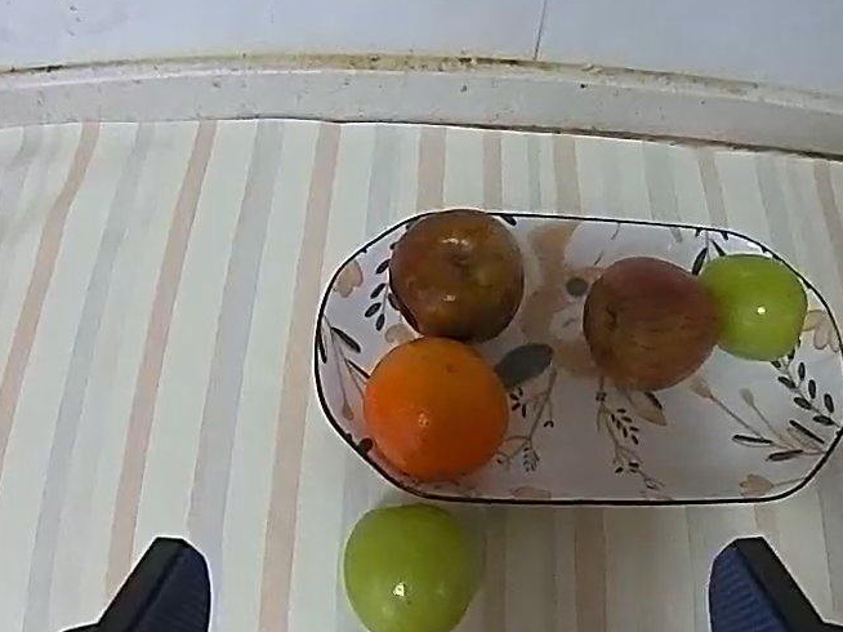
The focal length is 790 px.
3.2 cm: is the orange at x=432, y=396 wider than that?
yes
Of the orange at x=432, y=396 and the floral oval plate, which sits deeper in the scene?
the floral oval plate
